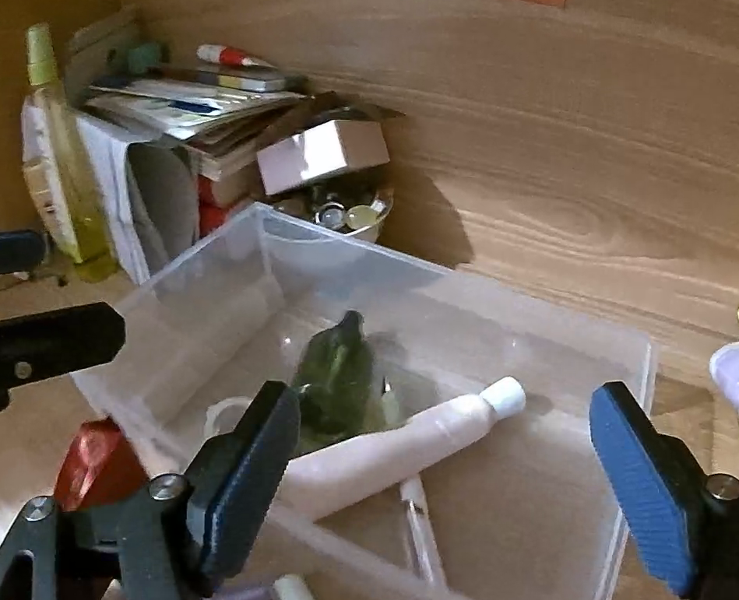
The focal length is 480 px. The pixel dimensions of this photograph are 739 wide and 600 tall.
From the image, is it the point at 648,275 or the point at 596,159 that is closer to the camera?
the point at 596,159

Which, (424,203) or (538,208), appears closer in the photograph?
(538,208)

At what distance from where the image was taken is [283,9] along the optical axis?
0.34m

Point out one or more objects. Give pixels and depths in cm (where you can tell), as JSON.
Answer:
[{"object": "white cap", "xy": [504, 397], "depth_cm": 25.4}, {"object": "clear plastic bin", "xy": [541, 510]}, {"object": "dark green bottle", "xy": [336, 366]}]

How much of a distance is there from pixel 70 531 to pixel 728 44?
1.163 feet

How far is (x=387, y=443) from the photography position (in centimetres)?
23.6

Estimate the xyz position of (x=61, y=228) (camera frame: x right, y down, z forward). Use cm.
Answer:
(-26.3, -5.4, 34.4)

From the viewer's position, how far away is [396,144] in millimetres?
362

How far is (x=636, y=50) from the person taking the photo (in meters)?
0.23

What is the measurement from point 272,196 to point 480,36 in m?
0.19

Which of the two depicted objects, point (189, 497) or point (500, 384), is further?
point (500, 384)

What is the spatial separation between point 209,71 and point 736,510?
1.476 ft

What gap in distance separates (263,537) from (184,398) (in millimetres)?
105

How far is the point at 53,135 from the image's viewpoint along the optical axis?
0.29 metres

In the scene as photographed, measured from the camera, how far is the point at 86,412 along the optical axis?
27.4cm

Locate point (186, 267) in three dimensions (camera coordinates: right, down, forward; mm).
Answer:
(-107, -18, 266)

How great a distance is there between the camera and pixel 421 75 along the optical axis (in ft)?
1.04

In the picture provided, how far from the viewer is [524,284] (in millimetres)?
373
